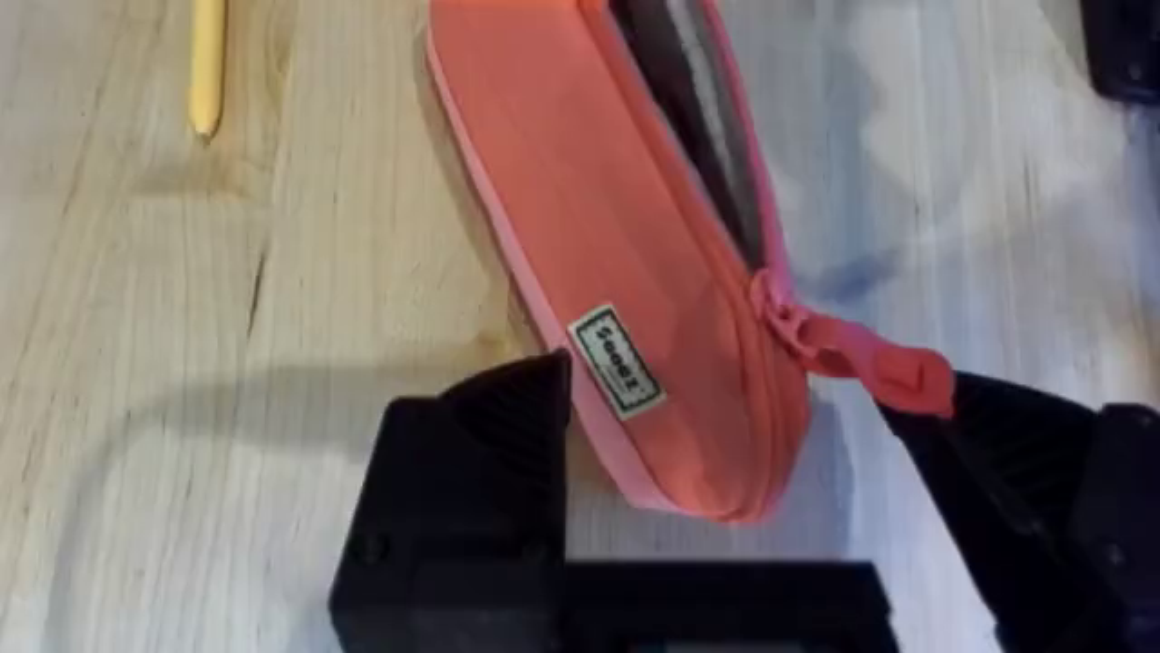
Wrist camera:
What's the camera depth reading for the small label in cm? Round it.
Estimated at 21 centimeters.

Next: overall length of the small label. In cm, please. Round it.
Approximately 4 centimeters.

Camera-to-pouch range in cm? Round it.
20 centimeters from the camera.

